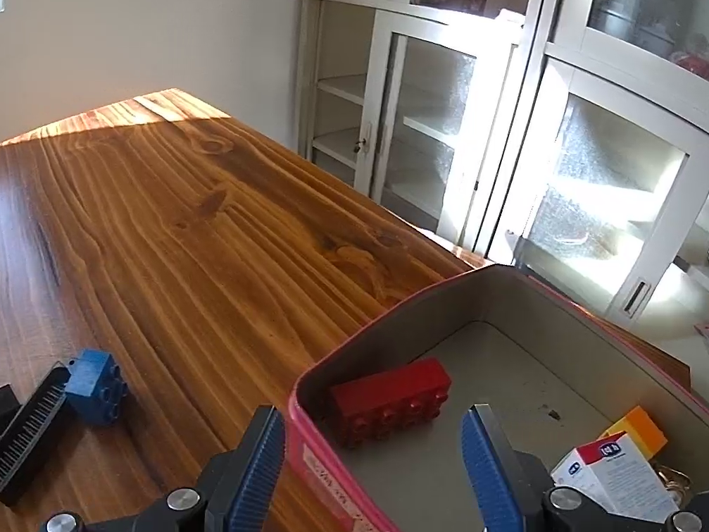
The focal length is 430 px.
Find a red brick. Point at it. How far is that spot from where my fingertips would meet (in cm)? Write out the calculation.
Where the fingertips would meet: pixel (368, 416), depth ≈ 13.1 cm
Red brick: pixel (391, 400), depth ≈ 21.1 cm
Ahead = object depth − fingertip depth = 21.1 − 13.1 = 8.0 cm
Right of the fingertips ≈ 1.1 cm
Down from the fingertips ≈ 1.3 cm
Distance = √(ahead² + right² + down²) = √(8.0² + 1.1² + 1.3²) = 8.2 cm
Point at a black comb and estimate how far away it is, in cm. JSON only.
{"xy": [26, 444], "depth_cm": 17.5}
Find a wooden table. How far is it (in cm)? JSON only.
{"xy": [95, 256], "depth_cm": 31.0}
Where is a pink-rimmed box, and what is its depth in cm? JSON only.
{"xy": [370, 527], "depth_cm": 15.6}
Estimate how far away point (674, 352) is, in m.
0.921
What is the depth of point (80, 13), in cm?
75.6
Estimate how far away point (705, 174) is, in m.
0.623
